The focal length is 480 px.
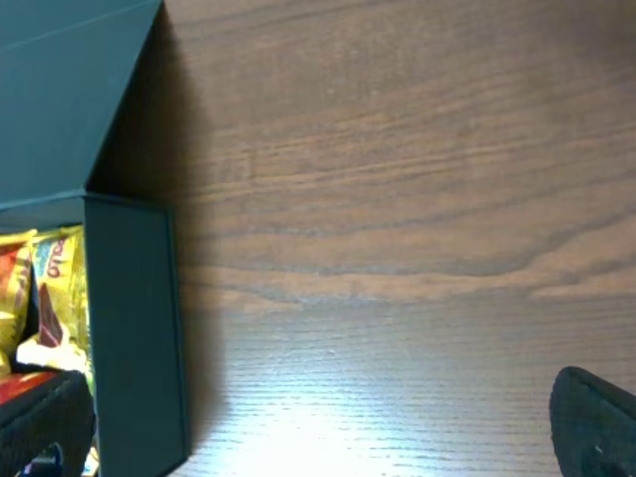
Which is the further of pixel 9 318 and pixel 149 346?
pixel 9 318

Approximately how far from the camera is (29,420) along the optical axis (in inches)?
3.06

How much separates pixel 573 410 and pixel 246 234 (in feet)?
0.858

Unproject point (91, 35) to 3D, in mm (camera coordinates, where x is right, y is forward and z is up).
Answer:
(-177, 365, 158)

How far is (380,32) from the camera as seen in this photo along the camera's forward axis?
0.995 ft

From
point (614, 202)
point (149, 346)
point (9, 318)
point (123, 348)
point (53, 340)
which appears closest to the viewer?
point (614, 202)

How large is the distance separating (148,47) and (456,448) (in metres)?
0.352

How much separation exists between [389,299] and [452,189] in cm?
7.7

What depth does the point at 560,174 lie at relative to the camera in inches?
10.49

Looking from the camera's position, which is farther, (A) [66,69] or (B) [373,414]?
(A) [66,69]

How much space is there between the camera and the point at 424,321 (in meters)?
0.286

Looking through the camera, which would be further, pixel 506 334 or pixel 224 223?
pixel 224 223

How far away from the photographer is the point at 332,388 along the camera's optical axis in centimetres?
30.2

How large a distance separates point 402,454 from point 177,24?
0.337m

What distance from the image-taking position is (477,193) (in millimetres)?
280

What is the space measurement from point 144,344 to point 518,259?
0.764ft

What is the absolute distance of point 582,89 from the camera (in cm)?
26.5

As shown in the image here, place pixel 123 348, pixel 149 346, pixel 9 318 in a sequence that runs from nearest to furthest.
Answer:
pixel 123 348
pixel 149 346
pixel 9 318

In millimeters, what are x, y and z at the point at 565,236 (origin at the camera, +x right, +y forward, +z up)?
(138, 264, 1)

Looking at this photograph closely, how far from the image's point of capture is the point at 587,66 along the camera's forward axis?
26.4cm

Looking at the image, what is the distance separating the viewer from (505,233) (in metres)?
0.274

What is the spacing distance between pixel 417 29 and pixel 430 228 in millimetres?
126

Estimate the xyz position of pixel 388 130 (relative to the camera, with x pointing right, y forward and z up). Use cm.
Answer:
(4.4, 29.9, 6.8)
